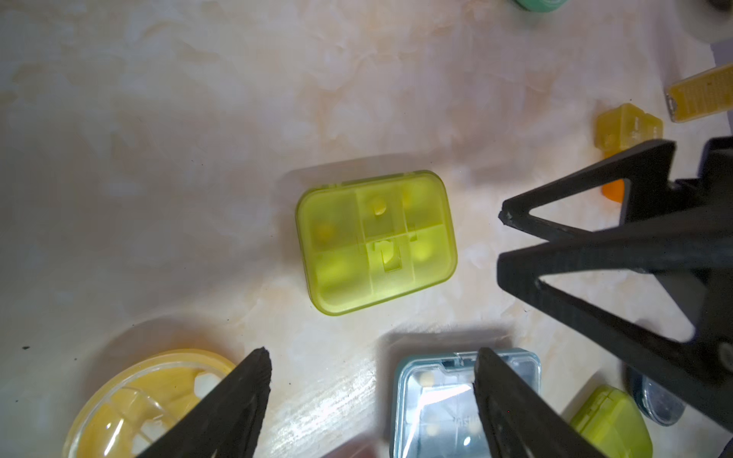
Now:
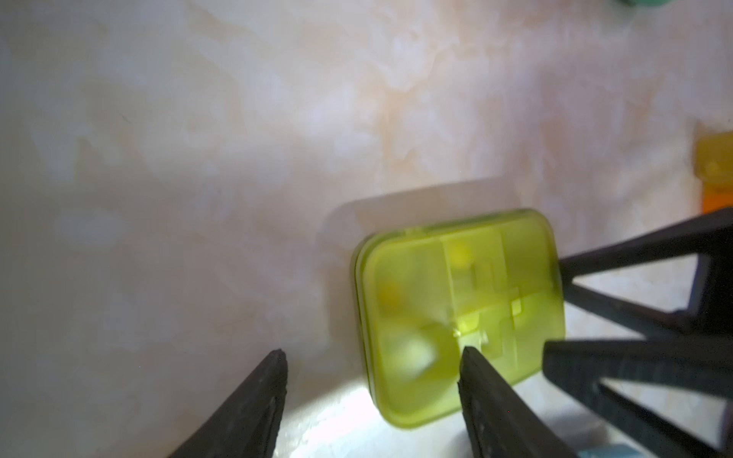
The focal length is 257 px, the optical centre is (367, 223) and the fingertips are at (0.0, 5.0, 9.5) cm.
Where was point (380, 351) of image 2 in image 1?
[314, 264]
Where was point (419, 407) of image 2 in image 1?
[343, 302]
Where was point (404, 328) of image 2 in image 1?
[327, 248]
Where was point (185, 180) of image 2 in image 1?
[179, 157]
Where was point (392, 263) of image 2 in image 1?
[319, 208]
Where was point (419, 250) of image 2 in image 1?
[338, 198]
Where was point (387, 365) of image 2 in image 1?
[320, 274]
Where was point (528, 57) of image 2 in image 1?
[437, 58]
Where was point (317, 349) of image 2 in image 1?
[274, 268]
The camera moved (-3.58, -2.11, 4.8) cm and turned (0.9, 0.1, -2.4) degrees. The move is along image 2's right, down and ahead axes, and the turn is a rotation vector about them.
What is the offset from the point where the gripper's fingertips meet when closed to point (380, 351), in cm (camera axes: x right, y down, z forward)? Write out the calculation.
In image 1: (314, 264)
Lens distortion: small
Without the rotation = (314, 264) rotated by (-0.9, -0.1, 2.4) degrees = (312, 266)
Shift in y = 266 - 351 = -85 px
Pixels from centre = 266 - 223 = 43 px
Depth = (focal length * move down - pixels from centre * move ahead) / shift = (257 * (-2.11) - 43 * 4.8) / (-85) = (-542.27 - 206.4) / (-85) = -748.67 / (-85) = 8.8 cm
Right of the camera ≈ 0.5 cm
Down from the camera ≈ 4.1 cm
Offset = (right, down, depth) - fingertips = (0.5, 4.1, 8.8) - (0.0, 5.0, 9.5) = (0.5, -0.9, -0.7) cm
Would closing now pinch that exact spot? maybe
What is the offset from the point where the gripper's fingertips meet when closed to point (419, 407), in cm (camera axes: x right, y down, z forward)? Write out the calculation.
In image 1: (343, 302)
Lens distortion: small
Without the rotation = (343, 302) rotated by (-0.9, -0.1, 2.4) degrees = (339, 305)
Shift in y = 305 - 407 = -102 px
Pixels from centre = 305 - 223 = 82 px
Depth = (focal length * move down - pixels from centre * move ahead) / shift = (257 * (-2.11) - 82 * 4.8) / (-102) = (-542.27 - 393.6) / (-102) = -935.87 / (-102) = 9.2 cm
Right of the camera ≈ 1.9 cm
Down from the camera ≈ 6.2 cm
Offset = (right, down, depth) - fingertips = (1.9, 6.2, 9.2) - (0.0, 5.0, 9.5) = (1.9, 1.2, -0.3) cm
Would closing now pinch that exact spot? yes
